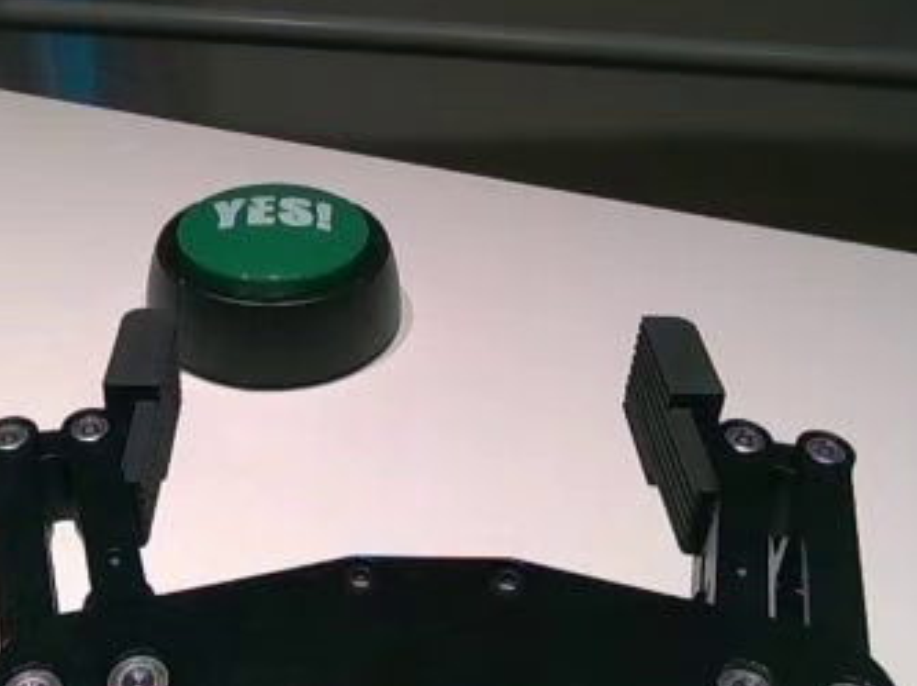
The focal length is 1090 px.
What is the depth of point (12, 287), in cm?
39.7
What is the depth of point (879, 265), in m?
0.400
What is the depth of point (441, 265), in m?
0.406
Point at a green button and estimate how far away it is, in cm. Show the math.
Position in the image: (262, 241)
Opposite edges: (180, 242), (367, 242)
Apparent size = 367 − 180 = 187 px
Physical size ≈ 6.1 cm
Depth = focal length × physical size / apparent size = 1090 × 6.1 / 187 = 35.6 cm
